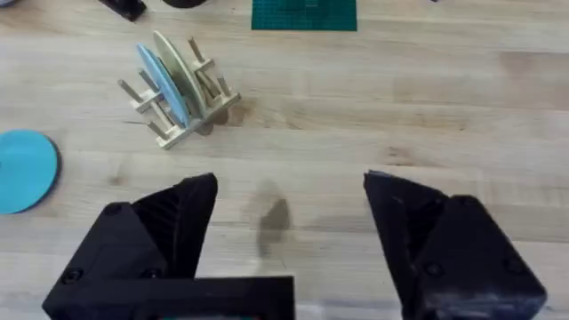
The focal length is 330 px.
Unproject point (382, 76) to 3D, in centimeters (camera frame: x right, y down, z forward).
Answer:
(13.7, -11.4, 47.2)

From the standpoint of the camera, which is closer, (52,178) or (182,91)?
(182,91)

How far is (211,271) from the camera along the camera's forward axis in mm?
408

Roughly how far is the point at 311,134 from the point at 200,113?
0.494 ft

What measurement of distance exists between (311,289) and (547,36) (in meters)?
0.503

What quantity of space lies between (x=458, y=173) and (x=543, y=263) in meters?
0.147

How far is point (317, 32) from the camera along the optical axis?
19.32 inches

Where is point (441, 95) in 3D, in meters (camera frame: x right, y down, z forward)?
(0.218, -0.085, 0.463)

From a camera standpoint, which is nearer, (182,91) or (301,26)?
(182,91)

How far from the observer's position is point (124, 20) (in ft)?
1.641

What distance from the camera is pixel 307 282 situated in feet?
1.321

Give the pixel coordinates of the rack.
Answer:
[192,116]

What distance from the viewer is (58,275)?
1.340ft

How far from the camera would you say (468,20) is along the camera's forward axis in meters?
0.494

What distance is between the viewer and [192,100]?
388 millimetres

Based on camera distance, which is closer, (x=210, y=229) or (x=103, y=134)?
(x=210, y=229)

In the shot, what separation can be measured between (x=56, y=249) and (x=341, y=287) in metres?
0.366

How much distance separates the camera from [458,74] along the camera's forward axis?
1.545ft
